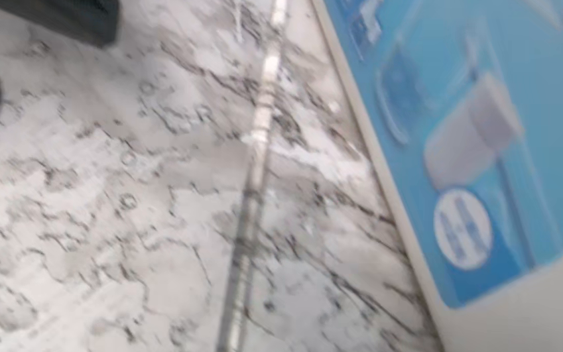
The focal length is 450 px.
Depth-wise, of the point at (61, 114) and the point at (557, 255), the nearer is the point at (557, 255).
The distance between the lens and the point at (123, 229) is 130 mm.
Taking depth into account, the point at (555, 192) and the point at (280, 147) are 80 mm apart.
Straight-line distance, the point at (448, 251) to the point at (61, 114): 123 mm.
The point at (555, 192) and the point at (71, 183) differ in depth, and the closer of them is the point at (555, 192).
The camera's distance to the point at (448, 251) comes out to 134 mm.
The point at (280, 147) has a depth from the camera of 168 mm.
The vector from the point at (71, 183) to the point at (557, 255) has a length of 119 mm.
